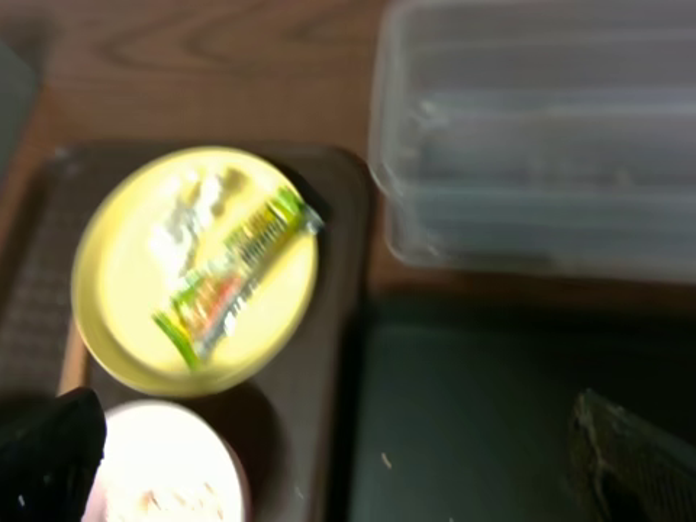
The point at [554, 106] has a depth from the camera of 14 inches.
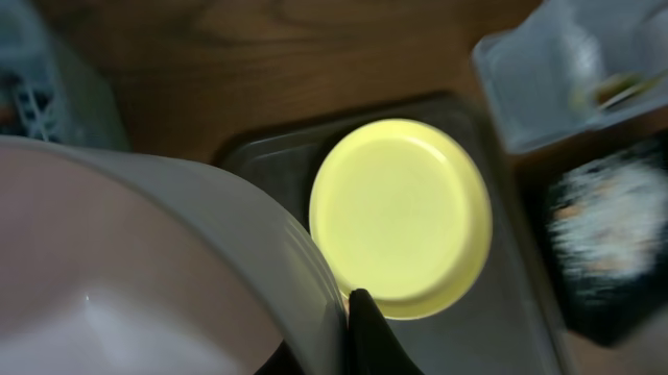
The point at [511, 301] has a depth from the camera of 14 inches.
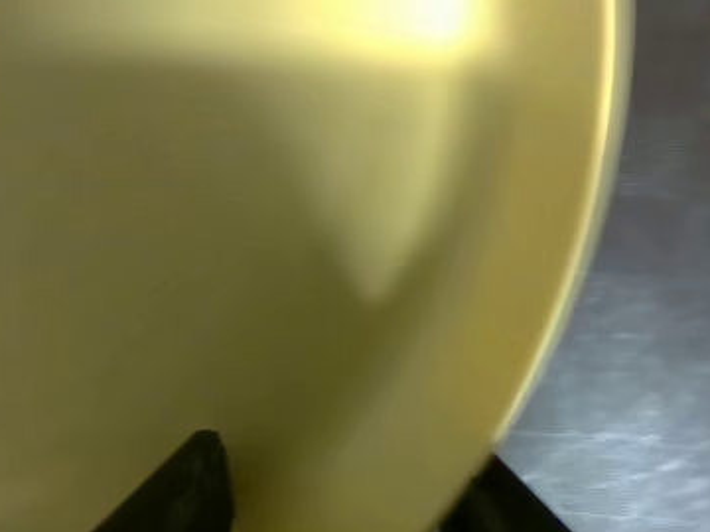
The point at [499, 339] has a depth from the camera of 4 inches.
